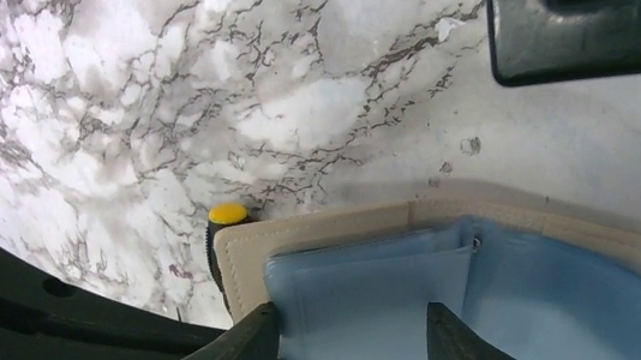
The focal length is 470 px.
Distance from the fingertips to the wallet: 8 cm.
